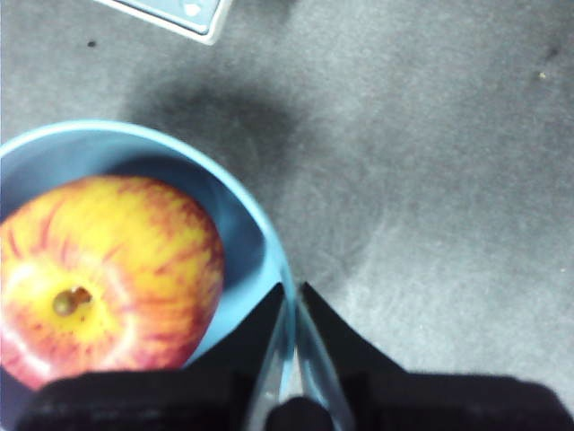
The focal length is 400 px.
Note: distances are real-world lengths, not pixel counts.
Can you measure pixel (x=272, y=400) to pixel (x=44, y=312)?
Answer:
7.5 cm.
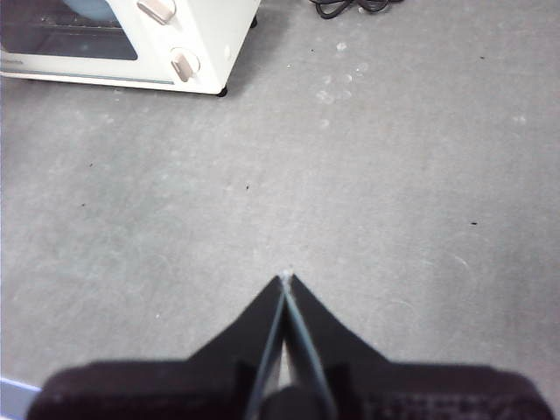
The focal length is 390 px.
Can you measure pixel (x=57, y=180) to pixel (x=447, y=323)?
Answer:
48.4 cm.
